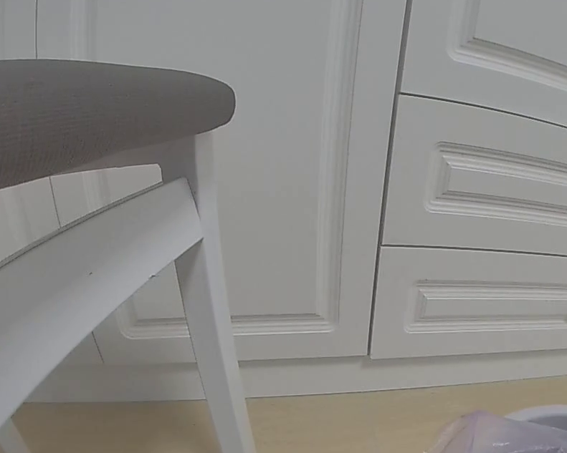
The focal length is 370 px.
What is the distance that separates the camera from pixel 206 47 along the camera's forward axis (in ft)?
1.33

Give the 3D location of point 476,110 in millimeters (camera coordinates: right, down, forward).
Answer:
(213, -149, 407)

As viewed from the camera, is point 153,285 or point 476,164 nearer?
point 476,164

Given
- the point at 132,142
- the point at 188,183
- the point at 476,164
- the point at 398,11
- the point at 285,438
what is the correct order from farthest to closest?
the point at 285,438 → the point at 476,164 → the point at 398,11 → the point at 188,183 → the point at 132,142

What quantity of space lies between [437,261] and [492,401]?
28.4cm

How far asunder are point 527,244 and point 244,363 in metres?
0.45

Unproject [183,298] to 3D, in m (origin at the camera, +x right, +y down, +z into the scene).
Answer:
(-0.071, 0.047, 0.265)

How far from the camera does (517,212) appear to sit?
0.44m

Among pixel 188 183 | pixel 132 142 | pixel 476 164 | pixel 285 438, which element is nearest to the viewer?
pixel 132 142

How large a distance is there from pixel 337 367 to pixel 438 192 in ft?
0.98

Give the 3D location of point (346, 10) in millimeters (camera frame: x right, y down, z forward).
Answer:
(53, -232, 387)

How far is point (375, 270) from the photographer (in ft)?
1.58

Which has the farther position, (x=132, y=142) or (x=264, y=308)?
(x=264, y=308)

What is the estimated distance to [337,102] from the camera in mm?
418

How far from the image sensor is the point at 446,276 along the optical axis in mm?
475

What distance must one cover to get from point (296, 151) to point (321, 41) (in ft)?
0.40

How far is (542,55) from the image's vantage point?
0.38 metres

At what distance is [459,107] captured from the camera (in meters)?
0.41

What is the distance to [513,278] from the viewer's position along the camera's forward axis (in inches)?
18.52

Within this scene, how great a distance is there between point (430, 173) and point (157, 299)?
1.256ft

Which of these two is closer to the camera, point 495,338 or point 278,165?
point 278,165

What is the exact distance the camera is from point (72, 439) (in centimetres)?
50.0

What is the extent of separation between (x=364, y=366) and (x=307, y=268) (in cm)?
19.0
